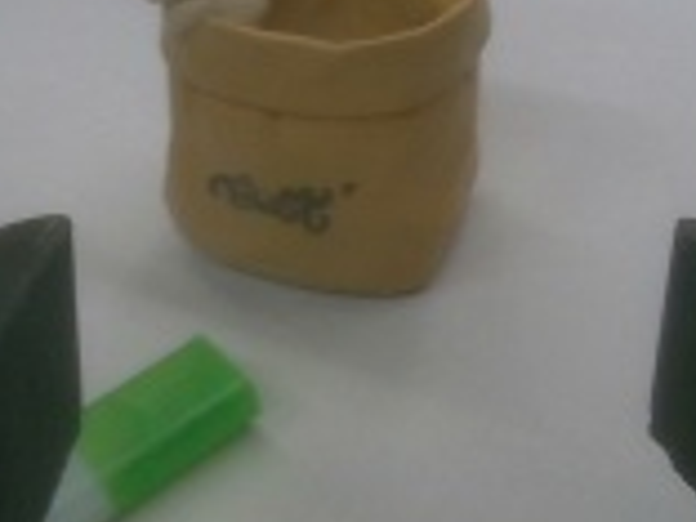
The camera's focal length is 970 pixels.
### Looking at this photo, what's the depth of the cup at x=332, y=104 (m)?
0.210m

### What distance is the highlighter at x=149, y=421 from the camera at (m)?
0.206m

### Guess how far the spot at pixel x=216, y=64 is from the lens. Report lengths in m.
0.213m

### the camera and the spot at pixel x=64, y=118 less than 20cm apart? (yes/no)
no

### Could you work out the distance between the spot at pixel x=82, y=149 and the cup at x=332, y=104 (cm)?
13.0cm

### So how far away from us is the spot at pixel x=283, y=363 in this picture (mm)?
240mm

